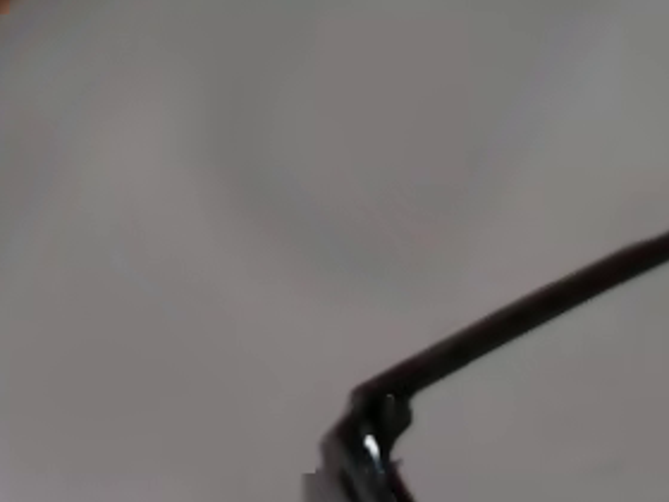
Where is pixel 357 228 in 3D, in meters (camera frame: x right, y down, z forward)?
(0.005, -0.004, 0.287)

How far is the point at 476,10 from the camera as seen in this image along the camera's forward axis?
12.38 inches

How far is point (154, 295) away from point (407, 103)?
7.0 centimetres

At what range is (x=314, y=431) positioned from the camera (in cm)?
26.8

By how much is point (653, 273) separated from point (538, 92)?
0.151ft

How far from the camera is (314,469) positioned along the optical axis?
0.875 feet

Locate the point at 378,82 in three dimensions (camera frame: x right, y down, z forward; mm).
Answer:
(9, -35, 300)

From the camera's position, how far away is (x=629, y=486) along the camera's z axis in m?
0.29

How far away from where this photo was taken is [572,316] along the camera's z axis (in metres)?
0.30

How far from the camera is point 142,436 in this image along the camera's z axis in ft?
0.85

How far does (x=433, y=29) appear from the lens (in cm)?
30.9

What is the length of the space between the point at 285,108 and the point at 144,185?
3.5 centimetres

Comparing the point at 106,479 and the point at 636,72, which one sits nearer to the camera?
the point at 106,479

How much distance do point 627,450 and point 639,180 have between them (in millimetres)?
60

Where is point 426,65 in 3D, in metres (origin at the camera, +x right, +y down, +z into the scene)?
(0.020, -0.039, 0.305)

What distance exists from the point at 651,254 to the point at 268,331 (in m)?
0.09

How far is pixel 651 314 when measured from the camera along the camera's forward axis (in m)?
0.31

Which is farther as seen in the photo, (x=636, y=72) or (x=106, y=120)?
(x=636, y=72)

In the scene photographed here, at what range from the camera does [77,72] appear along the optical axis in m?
0.28

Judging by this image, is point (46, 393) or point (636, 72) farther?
point (636, 72)

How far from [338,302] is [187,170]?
0.127 ft
